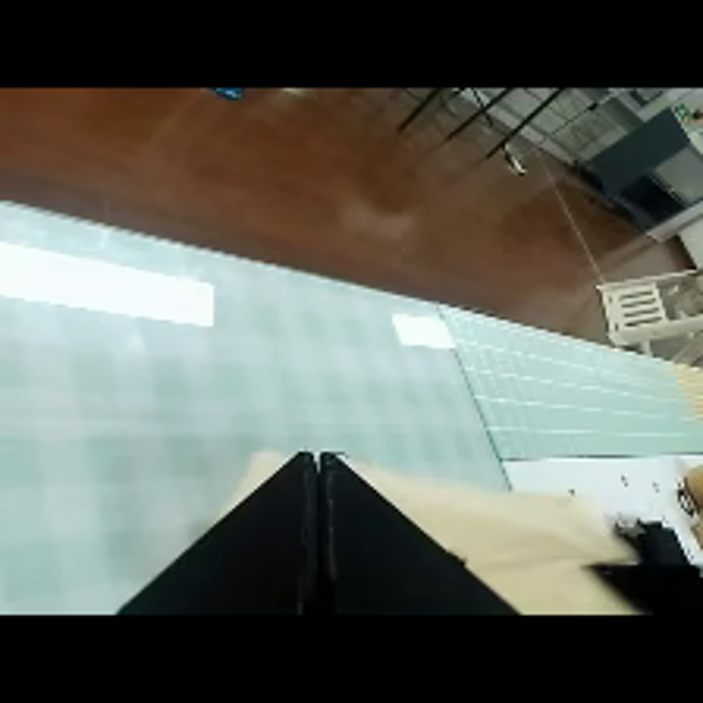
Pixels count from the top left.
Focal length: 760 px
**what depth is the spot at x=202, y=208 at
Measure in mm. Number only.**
2288

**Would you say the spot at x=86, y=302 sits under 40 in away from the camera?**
yes

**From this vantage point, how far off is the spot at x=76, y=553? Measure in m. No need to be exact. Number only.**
0.53

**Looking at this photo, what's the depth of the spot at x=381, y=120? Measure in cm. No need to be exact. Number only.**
362

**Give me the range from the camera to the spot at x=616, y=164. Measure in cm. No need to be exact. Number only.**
551

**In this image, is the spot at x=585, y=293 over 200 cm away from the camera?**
yes

